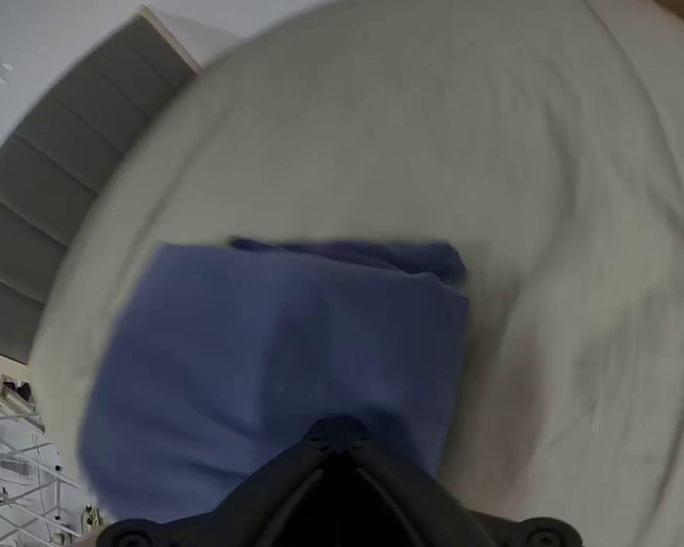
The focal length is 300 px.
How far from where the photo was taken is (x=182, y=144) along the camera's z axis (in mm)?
365

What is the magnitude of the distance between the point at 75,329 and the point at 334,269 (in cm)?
38.7

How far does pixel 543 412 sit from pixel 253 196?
220 millimetres

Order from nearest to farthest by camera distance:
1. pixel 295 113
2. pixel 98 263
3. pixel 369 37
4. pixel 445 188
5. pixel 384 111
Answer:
pixel 445 188
pixel 384 111
pixel 295 113
pixel 369 37
pixel 98 263

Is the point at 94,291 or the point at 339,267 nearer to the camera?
the point at 339,267

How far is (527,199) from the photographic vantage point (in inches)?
5.05

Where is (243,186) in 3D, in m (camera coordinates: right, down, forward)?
(-0.080, -0.072, 0.229)

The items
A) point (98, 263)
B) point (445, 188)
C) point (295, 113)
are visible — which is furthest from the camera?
point (98, 263)

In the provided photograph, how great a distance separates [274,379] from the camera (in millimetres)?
130

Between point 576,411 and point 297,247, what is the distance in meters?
0.159

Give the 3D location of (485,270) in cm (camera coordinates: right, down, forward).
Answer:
(6.3, -0.2, 12.2)

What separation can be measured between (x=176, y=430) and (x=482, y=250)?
0.187 metres

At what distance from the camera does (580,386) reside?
8.4 centimetres

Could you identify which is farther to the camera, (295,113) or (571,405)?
(295,113)

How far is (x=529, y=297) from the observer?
0.355 ft

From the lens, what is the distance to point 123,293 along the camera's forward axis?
0.818 feet

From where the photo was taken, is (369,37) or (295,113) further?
(369,37)

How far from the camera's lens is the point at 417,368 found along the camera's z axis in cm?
10.8

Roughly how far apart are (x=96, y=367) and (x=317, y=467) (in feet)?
0.938

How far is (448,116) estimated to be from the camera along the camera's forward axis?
17.6 centimetres

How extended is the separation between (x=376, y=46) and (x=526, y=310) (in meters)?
0.321

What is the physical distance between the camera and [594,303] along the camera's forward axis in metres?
0.095

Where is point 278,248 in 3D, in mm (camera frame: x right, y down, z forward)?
(-37, -15, 174)
